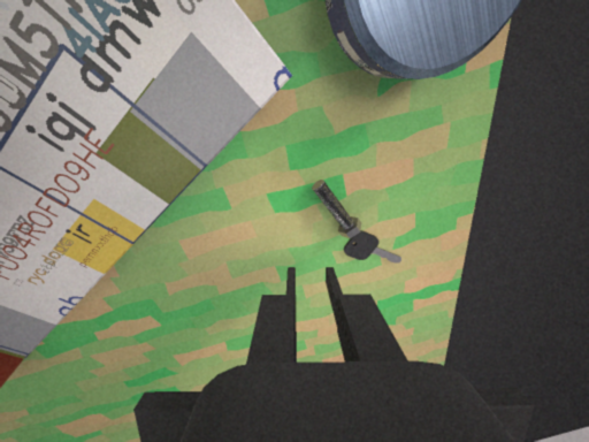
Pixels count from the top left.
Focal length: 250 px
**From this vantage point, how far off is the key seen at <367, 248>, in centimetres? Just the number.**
20.5

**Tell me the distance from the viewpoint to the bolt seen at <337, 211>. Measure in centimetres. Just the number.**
17.2

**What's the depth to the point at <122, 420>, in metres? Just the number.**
0.292

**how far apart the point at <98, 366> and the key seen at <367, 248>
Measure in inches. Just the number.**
10.9

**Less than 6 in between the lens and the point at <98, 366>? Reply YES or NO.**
NO

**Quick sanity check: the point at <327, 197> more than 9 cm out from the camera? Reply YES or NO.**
YES

